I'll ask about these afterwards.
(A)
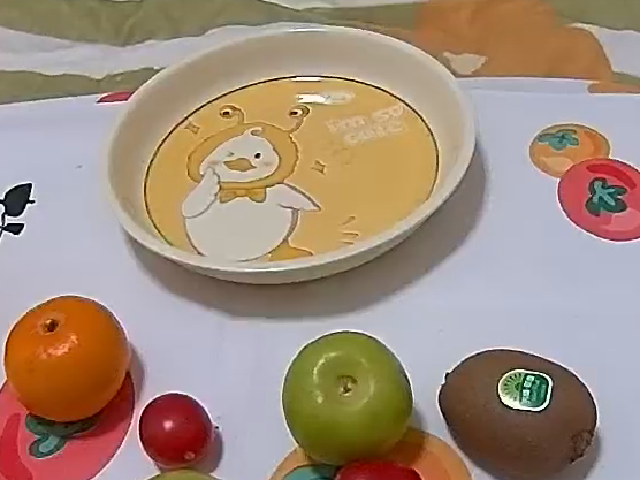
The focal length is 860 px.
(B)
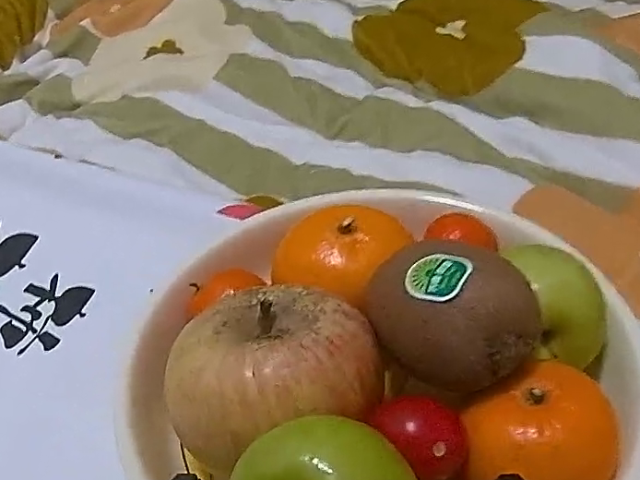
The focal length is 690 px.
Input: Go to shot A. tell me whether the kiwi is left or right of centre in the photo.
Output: right
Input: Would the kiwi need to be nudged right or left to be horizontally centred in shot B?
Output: left
